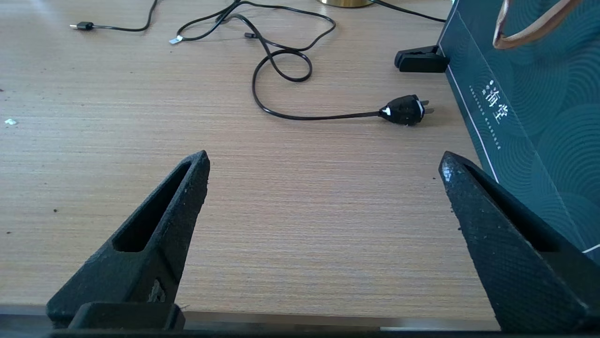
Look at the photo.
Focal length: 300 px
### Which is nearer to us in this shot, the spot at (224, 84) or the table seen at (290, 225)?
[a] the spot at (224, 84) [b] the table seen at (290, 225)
b

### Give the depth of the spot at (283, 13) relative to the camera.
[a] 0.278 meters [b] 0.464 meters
b

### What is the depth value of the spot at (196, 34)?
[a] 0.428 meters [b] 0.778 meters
a

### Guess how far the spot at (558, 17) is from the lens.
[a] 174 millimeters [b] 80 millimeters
a

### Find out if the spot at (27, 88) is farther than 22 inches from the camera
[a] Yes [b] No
b

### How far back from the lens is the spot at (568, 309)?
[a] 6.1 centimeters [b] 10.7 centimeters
a

